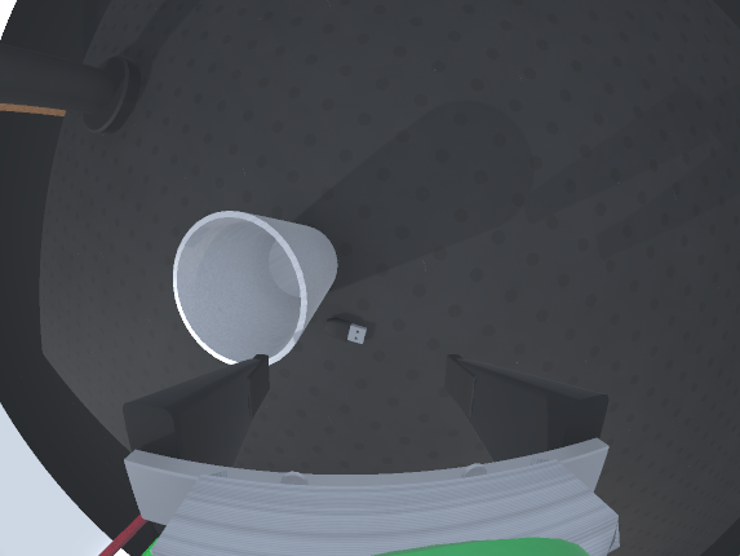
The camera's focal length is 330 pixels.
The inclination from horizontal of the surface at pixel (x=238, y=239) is 82°.
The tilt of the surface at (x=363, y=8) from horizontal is 0°.
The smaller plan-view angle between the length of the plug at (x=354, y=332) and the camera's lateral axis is 13°.
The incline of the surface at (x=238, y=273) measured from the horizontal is 82°.
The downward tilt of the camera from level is 74°.
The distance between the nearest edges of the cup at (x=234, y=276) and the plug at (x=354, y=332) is 1.7 centimeters.
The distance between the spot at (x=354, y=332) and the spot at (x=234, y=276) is 9.5 centimeters.
